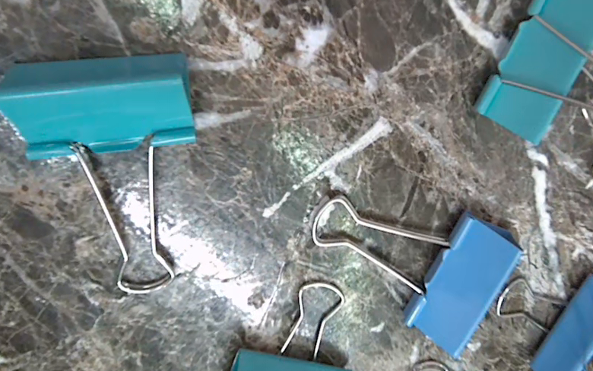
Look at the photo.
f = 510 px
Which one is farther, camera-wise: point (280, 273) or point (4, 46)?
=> Point (280, 273).
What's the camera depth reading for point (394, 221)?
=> 200 millimeters.
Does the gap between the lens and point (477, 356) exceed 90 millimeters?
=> Yep.
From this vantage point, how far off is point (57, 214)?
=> 185 millimeters.
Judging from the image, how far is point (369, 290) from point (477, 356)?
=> 67 millimeters.
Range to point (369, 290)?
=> 212 millimeters.
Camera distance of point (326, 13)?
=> 167 millimeters.
